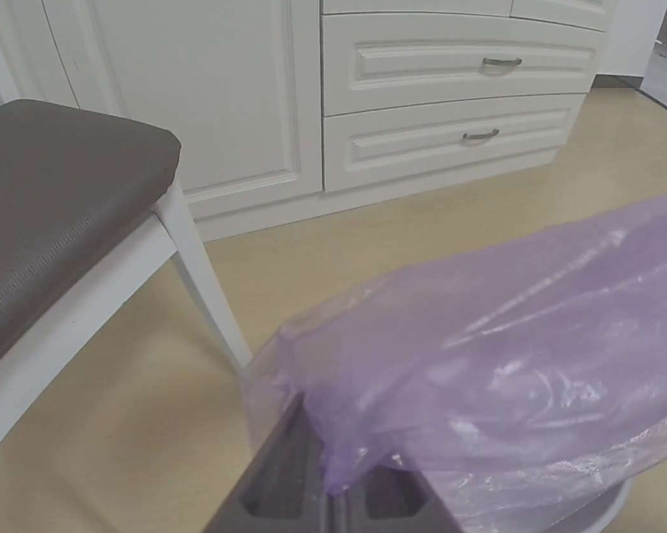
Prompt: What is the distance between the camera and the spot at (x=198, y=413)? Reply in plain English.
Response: The camera's distance to the spot at (x=198, y=413) comes out to 50.0 cm.

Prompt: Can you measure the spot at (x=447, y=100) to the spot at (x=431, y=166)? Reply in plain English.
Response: Measured in 3D, the distance from the spot at (x=447, y=100) to the spot at (x=431, y=166) is 17.4 cm.

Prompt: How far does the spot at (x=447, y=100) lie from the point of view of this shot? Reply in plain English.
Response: The spot at (x=447, y=100) lies at roughly 62.0 cm from the camera.

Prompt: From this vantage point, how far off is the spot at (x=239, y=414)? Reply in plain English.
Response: The range from the camera to the spot at (x=239, y=414) is 50.4 cm.

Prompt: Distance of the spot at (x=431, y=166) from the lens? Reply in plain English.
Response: The distance from the camera to the spot at (x=431, y=166) is 75.8 cm.

